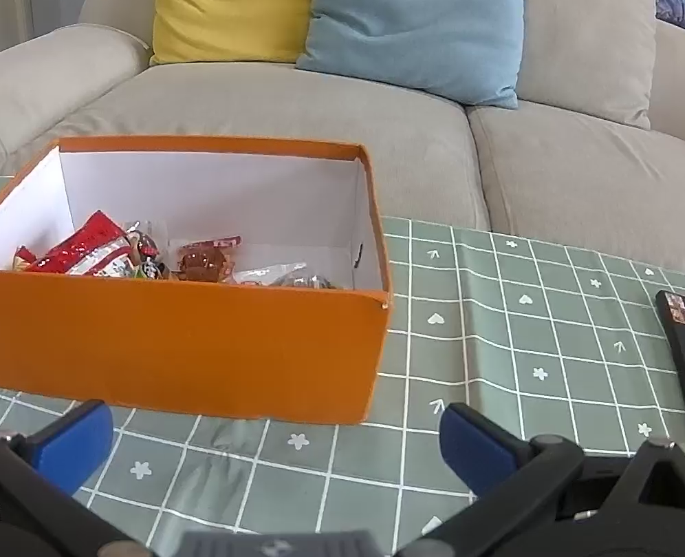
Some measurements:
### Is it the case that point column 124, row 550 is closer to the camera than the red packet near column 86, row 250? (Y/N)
Y.

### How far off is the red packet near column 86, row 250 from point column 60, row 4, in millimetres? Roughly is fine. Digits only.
1447

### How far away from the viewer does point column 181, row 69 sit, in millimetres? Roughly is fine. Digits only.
960

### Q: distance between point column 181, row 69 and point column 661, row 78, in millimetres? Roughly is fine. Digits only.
1109

